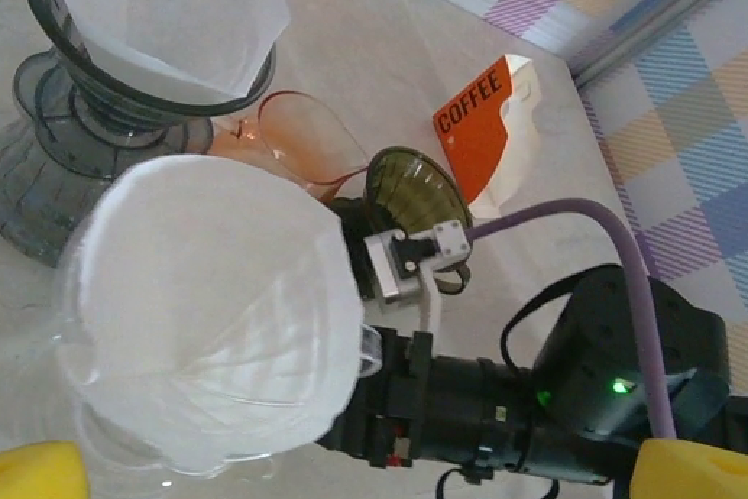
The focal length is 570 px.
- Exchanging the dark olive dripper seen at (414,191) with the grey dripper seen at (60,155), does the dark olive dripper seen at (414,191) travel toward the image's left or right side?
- left
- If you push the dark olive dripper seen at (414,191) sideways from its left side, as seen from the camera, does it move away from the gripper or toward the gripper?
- away from the gripper
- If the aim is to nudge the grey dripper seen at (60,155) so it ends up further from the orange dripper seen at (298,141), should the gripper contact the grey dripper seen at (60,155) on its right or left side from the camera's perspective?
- right
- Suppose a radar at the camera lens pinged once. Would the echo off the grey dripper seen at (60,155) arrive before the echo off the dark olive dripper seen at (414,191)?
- yes
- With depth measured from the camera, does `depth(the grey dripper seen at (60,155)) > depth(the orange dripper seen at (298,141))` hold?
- no
